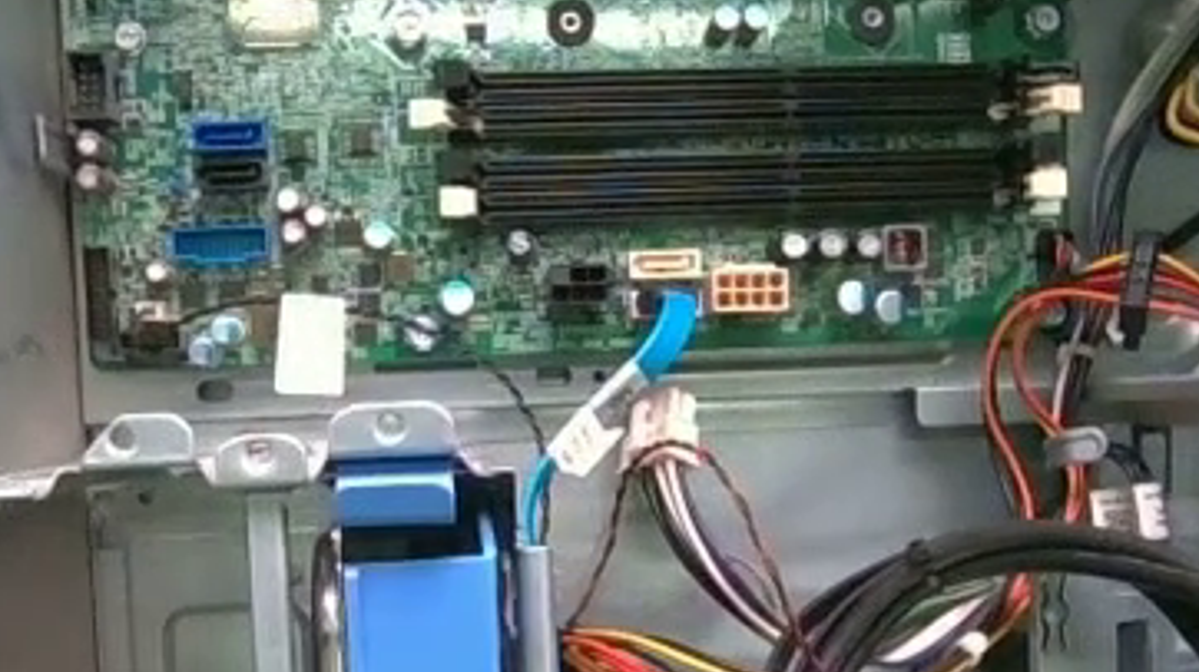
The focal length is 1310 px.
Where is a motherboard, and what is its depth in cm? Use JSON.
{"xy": [475, 28], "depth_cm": 31.8}
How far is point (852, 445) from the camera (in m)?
0.345
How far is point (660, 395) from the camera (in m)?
0.331
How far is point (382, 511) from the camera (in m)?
0.179
